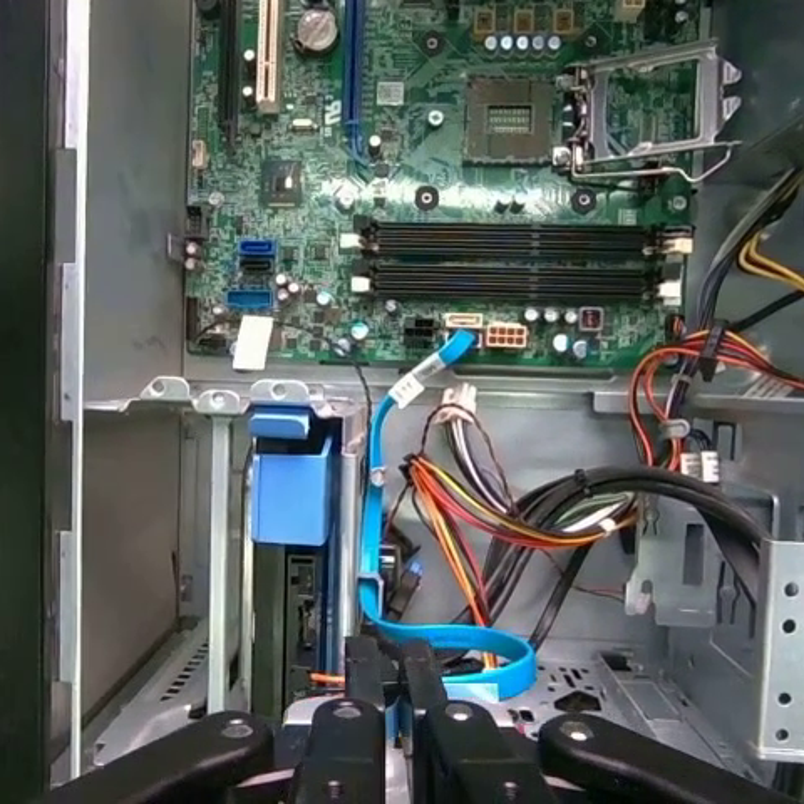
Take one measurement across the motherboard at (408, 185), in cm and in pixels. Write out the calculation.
Real span ≈ 24.1 cm
Opposite edges: (190, 185), (690, 185)
Span in pixels = 690 - 190 = 500 px
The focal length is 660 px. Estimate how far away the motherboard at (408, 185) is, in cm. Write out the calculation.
Distance from the camera = focal length × real span / span in pixels = 660 × 24.1 / 500 = 31.8 cm
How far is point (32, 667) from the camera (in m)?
0.18
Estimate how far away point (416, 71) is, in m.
0.32
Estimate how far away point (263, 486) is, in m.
0.19
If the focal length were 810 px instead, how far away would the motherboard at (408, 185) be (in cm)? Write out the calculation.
Distance from the camera = focal length × real span / span in pixels = 810 × 24.1 / 500 = 39.0 cm
